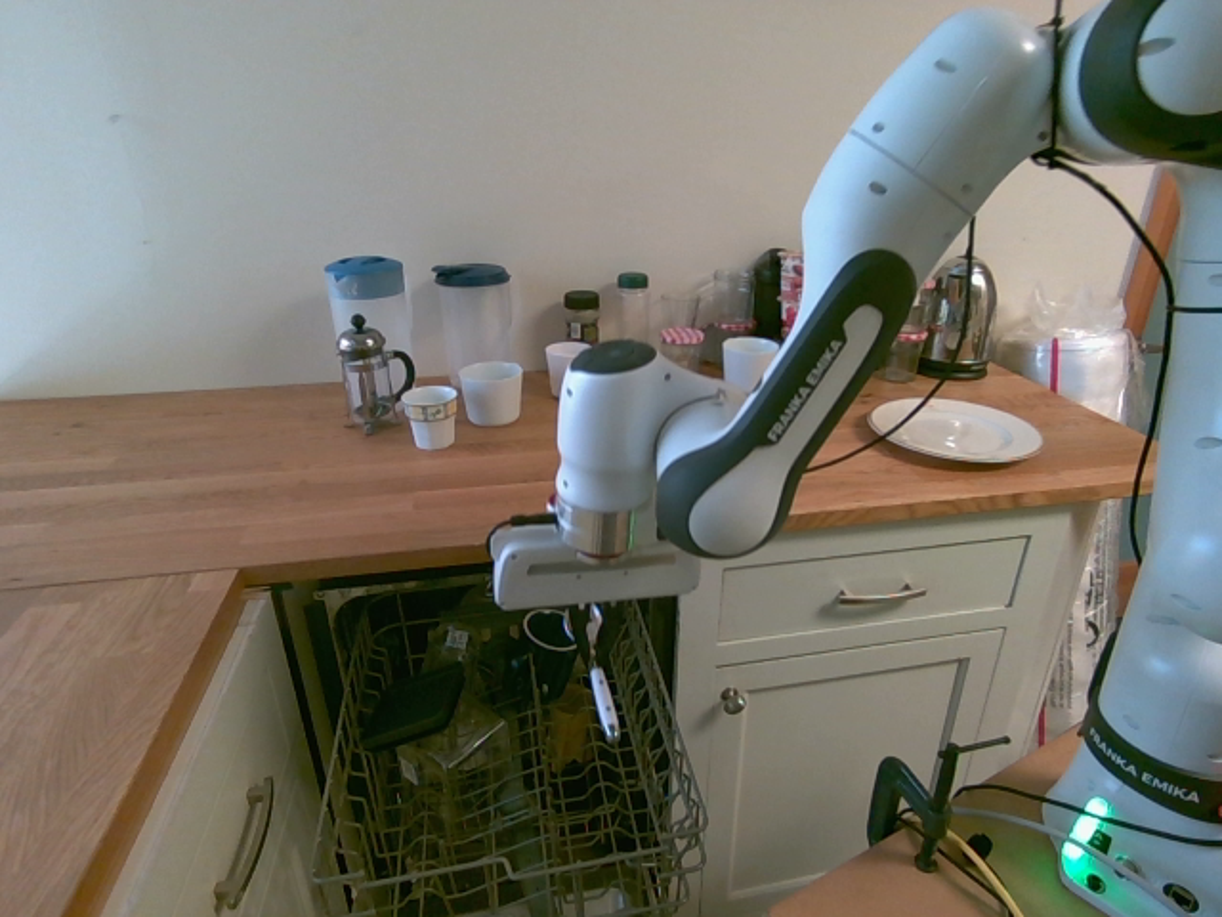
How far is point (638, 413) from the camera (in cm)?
62.0
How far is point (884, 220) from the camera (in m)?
0.522
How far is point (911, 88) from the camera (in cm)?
50.7
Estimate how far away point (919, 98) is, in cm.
50.3
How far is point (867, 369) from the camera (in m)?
0.536
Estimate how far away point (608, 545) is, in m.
0.679
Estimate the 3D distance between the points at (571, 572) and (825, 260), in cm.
36.0
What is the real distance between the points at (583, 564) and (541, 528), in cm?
5.5
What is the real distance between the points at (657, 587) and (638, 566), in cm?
3.5
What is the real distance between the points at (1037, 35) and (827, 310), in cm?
21.6
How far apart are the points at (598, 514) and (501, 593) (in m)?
0.132
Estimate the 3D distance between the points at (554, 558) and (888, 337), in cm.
35.2
